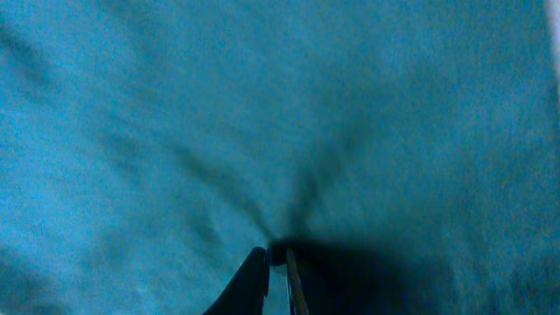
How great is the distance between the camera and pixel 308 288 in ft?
0.21

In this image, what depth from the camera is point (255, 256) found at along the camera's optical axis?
8.2 cm

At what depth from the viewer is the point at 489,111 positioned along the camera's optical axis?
77 millimetres

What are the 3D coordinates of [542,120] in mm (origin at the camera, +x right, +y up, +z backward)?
(67, 9, -71)

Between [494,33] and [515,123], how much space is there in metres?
0.02

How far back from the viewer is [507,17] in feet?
0.23

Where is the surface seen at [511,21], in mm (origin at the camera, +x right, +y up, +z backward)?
(57, 33, -68)

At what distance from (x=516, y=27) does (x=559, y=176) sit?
0.130 feet

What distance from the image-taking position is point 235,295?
0.06 m

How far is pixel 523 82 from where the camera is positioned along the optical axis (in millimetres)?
71

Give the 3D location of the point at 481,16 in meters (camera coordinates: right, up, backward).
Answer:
(0.051, 0.035, -0.070)

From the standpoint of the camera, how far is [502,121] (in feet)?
0.25

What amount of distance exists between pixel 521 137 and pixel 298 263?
69 millimetres

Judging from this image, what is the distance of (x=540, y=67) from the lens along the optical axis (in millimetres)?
69

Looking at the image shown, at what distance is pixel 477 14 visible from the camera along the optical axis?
0.232ft
